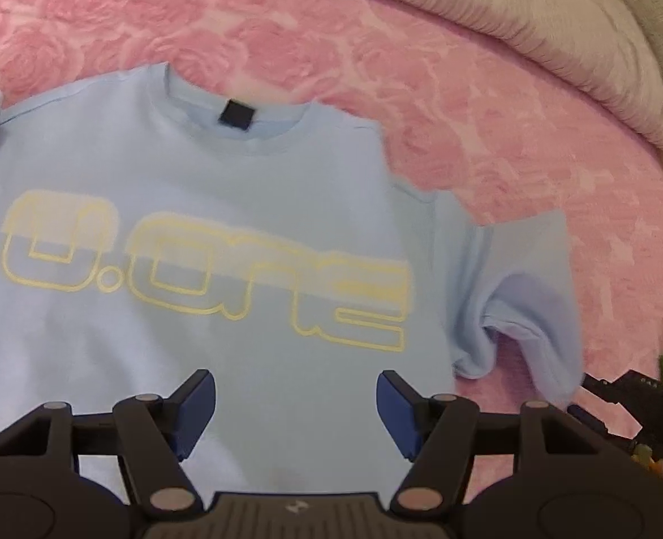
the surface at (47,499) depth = 0.052 meters
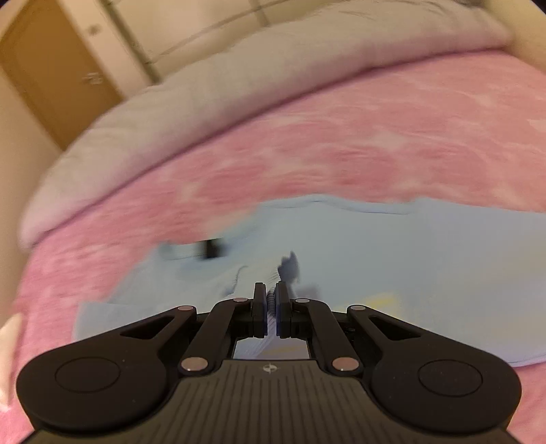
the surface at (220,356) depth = 0.062 meters
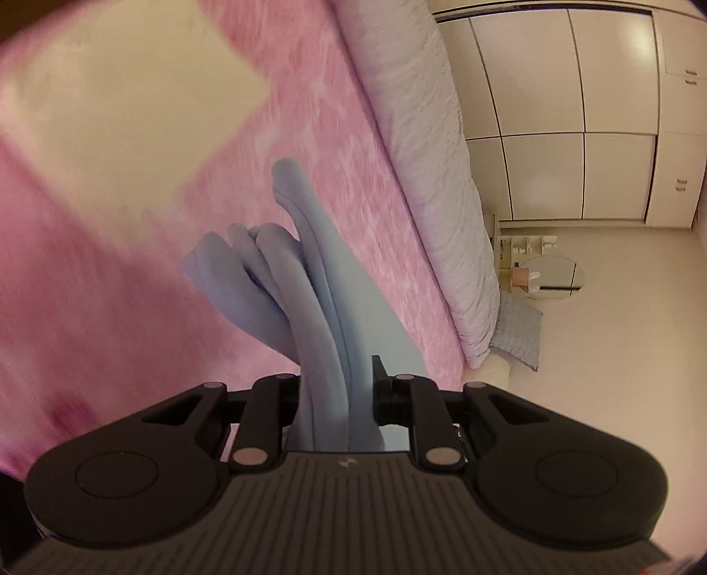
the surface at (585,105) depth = 1.304 meters
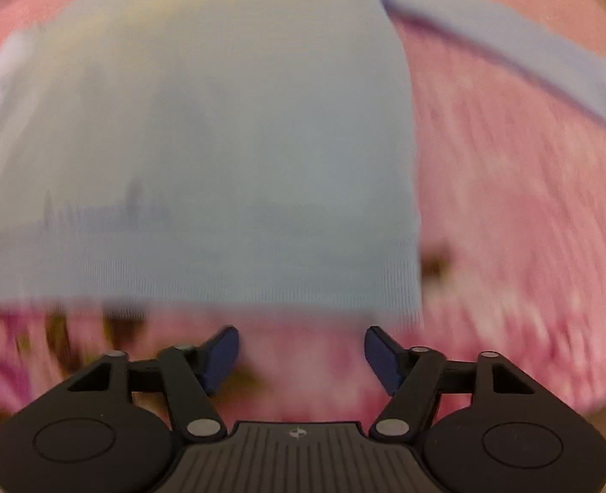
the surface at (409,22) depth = 0.226 meters
